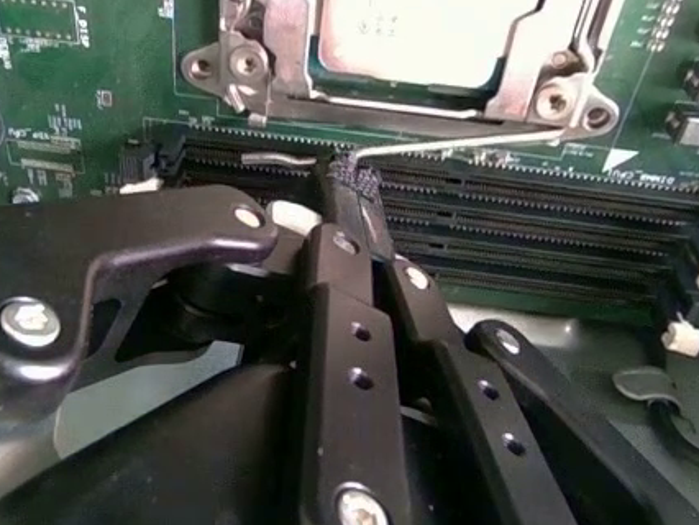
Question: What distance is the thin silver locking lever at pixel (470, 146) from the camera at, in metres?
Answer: 0.162

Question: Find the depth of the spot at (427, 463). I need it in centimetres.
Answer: 8.7

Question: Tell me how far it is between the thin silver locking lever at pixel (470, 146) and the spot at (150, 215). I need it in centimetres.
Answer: 9.0

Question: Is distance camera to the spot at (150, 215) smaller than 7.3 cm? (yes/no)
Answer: no

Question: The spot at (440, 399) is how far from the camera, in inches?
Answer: 3.8

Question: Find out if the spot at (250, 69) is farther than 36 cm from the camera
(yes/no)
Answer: no

